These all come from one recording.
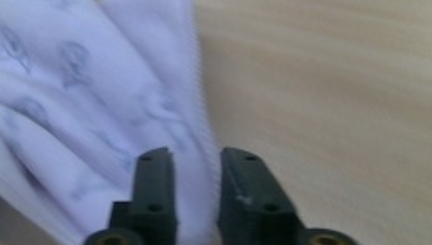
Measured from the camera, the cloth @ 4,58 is 18 cm away.
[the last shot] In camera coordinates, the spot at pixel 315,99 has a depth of 17 cm.
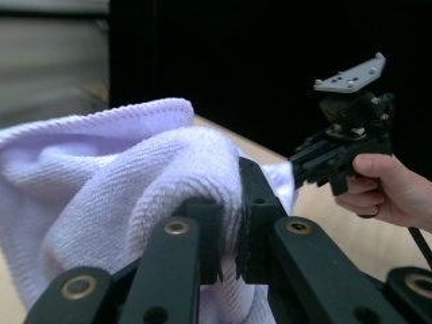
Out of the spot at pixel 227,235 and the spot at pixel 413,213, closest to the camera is the spot at pixel 227,235.
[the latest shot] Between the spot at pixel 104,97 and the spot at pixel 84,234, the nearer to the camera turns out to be the spot at pixel 84,234.
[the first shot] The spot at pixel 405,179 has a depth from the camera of 14 cm.
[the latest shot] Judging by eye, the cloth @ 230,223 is 8 cm from the camera.
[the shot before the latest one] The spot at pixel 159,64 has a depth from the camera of 16 cm.
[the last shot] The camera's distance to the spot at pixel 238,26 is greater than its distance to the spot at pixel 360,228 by 52 cm.
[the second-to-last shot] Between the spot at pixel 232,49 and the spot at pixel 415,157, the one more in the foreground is the spot at pixel 415,157.
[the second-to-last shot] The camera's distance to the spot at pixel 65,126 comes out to 15 cm.
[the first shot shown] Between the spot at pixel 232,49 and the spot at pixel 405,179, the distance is 9 cm.
